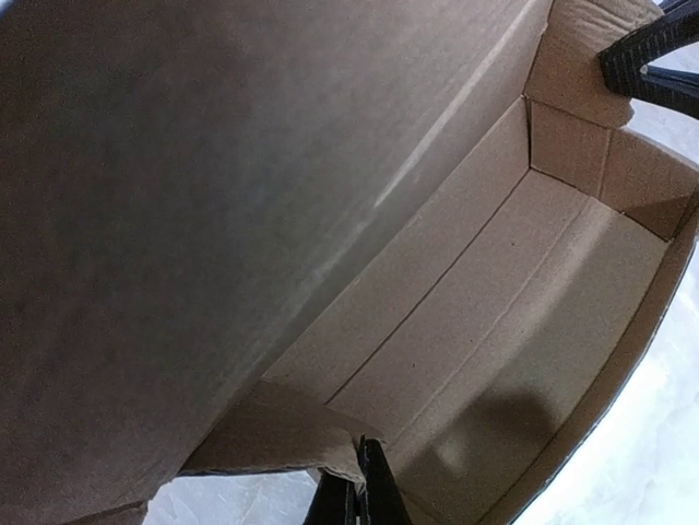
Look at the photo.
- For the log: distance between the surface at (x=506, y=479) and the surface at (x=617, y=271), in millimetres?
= 107
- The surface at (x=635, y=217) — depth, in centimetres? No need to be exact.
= 16
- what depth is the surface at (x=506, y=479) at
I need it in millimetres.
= 136
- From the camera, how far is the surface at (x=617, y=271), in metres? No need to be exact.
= 0.15
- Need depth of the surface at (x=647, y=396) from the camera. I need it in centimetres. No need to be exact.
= 15
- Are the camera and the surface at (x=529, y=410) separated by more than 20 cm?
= nope
